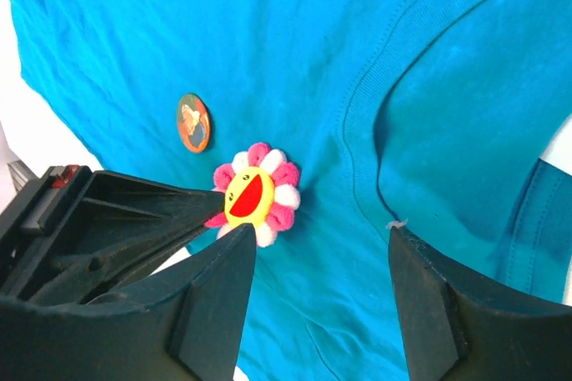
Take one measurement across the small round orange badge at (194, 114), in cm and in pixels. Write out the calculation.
Actual span ≈ 4.3 cm
Endpoints: (194, 94), (194, 152)
Apparent span = 152 − 94 = 58 px
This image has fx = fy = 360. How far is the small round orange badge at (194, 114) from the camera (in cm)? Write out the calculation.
Distance from the camera = focal length × actual span ÷ apparent span = 360 × 4.3 ÷ 58 = 26.7 cm
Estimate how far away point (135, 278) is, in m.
0.21
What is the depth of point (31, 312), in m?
0.04
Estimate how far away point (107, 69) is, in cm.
32.9
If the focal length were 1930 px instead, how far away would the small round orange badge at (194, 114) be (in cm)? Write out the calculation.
Distance from the camera = focal length × actual span ÷ apparent span = 1930 × 4.3 ÷ 58 = 143.1 cm
